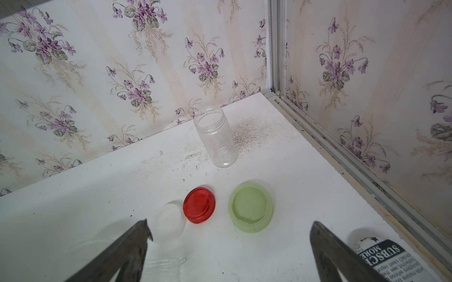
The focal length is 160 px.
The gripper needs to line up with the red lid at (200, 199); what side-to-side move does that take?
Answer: left: 5.6 cm
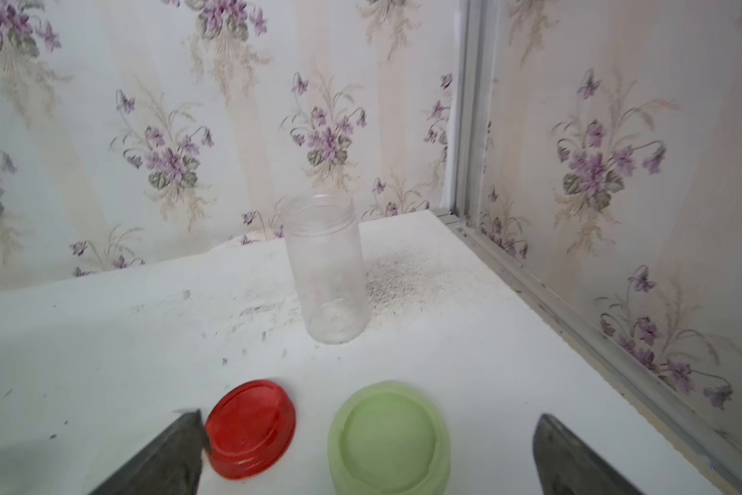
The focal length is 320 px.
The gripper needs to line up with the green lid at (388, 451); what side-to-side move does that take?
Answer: right: 1.5 cm
